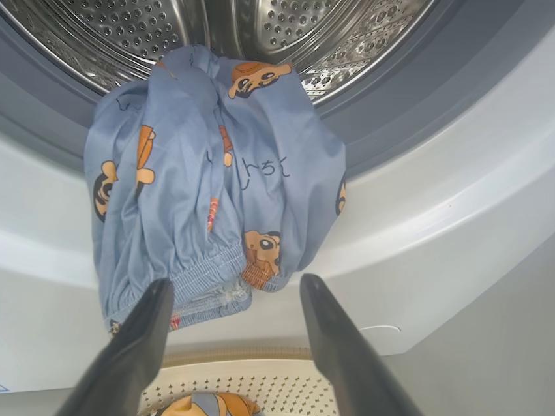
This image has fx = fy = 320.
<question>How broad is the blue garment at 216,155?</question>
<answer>approx. 13.3 centimetres</answer>
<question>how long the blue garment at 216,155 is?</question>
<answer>approx. 19.5 centimetres</answer>
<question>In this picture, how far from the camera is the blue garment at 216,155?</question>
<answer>approx. 17.1 centimetres</answer>
